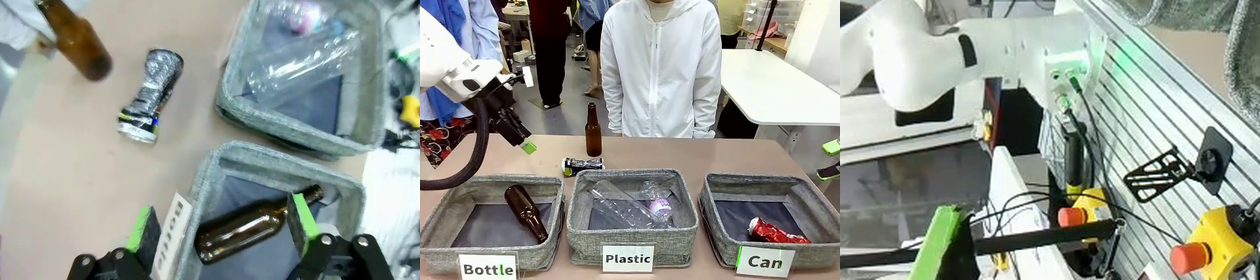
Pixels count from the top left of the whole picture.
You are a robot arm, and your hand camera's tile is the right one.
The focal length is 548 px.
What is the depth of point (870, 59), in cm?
88.5
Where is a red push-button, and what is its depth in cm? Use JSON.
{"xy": [1187, 257], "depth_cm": 63.7}
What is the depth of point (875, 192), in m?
3.468
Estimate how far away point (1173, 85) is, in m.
0.808
